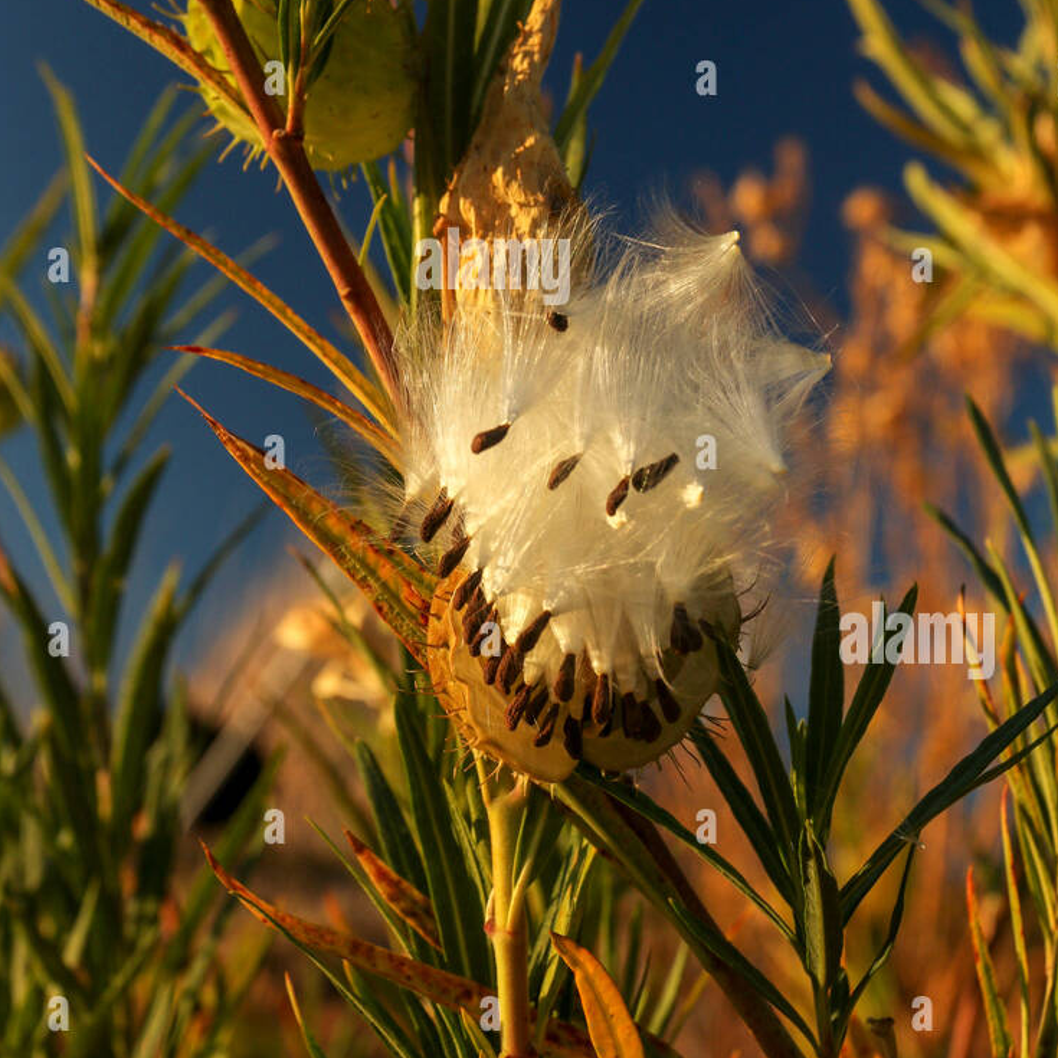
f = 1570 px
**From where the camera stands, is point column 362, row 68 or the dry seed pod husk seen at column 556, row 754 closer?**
dry seed pod husk seen at column 556, row 754

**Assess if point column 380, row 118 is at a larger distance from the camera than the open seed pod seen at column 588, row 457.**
yep

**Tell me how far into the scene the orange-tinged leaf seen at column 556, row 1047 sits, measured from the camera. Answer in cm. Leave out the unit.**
16.3

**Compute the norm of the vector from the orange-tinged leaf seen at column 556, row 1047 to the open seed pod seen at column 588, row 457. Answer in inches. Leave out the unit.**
2.5

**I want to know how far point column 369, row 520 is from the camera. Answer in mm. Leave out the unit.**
166

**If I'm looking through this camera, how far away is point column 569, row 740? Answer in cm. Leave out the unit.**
14.6

